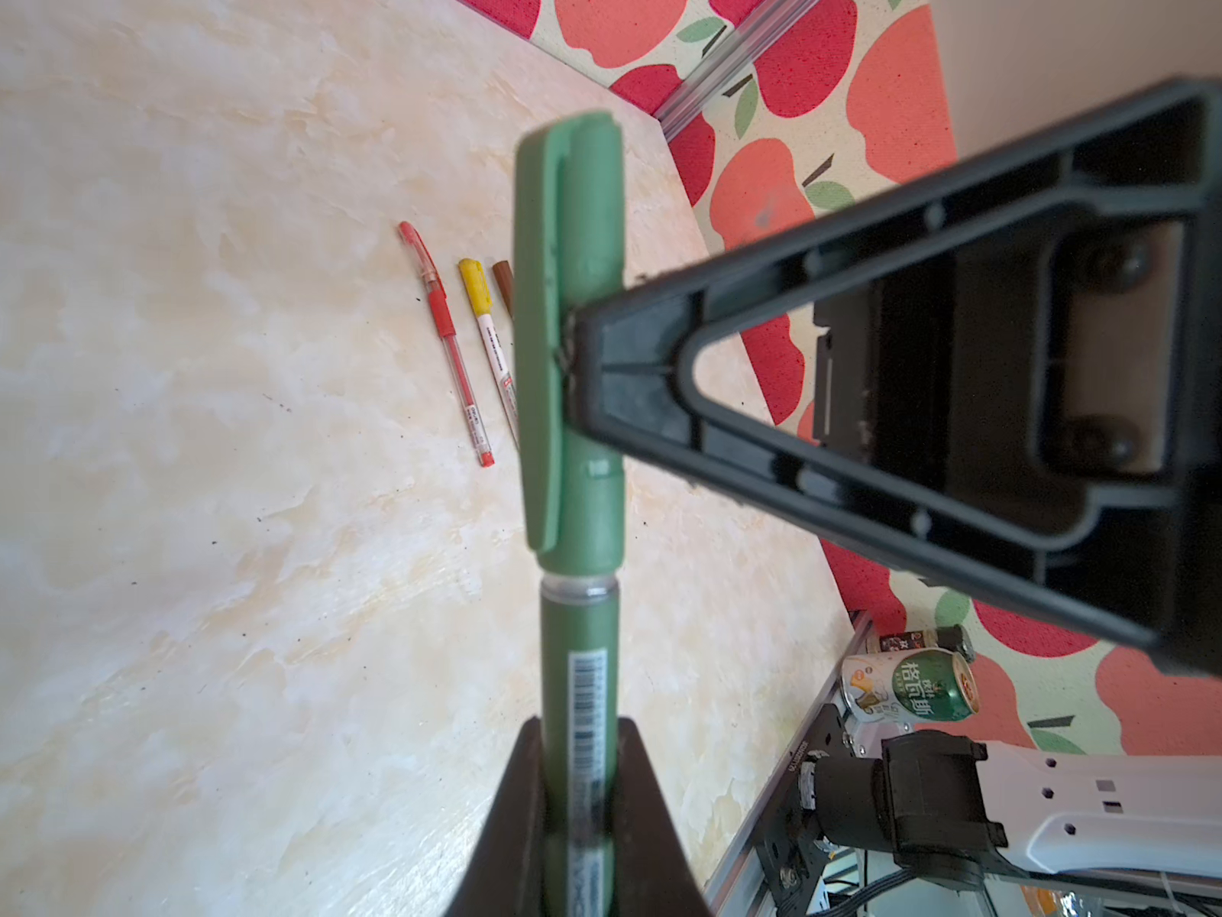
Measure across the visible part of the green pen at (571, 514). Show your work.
Physical size ≈ 1.3 cm
Edge pixels: (525, 514), (624, 514)
Size in pixels = 624 - 525 = 99 px
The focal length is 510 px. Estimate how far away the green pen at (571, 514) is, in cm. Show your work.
Distance from the camera = focal length * physical size / size in pixels = 510 * 1.3 / 99 = 6.7 cm
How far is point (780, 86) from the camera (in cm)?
69.0
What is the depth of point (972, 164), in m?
0.063
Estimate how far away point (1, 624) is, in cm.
17.1
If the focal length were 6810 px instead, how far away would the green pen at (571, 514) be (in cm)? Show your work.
Distance from the camera = focal length * physical size / size in pixels = 6810 * 1.3 / 99 = 89.4 cm
